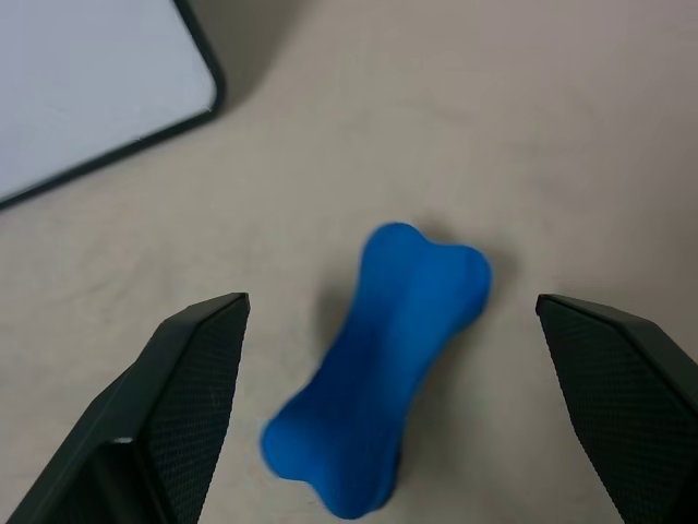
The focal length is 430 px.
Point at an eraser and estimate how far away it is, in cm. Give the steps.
Location: (383, 371)
Opposite edges: (314, 490), (437, 244)
Span in the image = sqrt((437 - 314)**2 + (490 - 244)**2) = 275 px
Actual span ~ 6.8 cm
Depth = focal length * actual span / span in the image = 430 * 6.8 / 275 = 10.6 cm
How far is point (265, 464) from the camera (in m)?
0.11
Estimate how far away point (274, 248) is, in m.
0.14
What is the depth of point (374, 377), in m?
0.11
